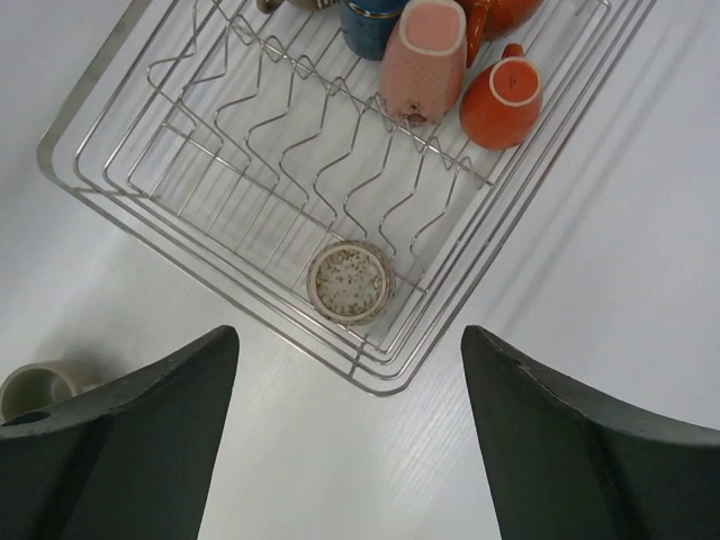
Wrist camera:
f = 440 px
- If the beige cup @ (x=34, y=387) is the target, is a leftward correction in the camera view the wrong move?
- No
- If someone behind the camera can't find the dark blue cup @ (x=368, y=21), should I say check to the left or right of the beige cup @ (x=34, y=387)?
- Right
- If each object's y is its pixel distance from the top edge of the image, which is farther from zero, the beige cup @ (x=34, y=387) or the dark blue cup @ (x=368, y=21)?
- The beige cup
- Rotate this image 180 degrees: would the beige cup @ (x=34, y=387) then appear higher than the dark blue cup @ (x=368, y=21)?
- Yes
